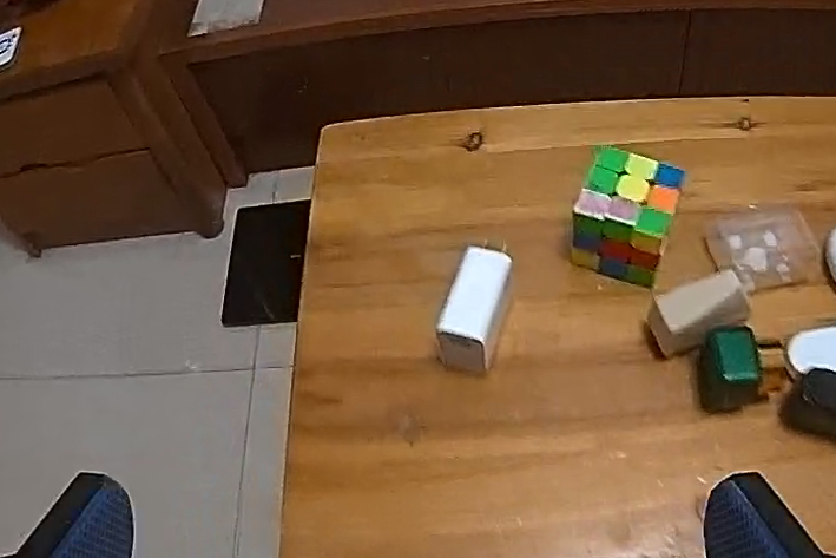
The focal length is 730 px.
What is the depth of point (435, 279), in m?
0.449
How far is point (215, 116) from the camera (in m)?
1.258
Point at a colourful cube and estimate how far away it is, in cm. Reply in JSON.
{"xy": [629, 199], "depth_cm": 39.5}
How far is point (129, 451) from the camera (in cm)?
113.0
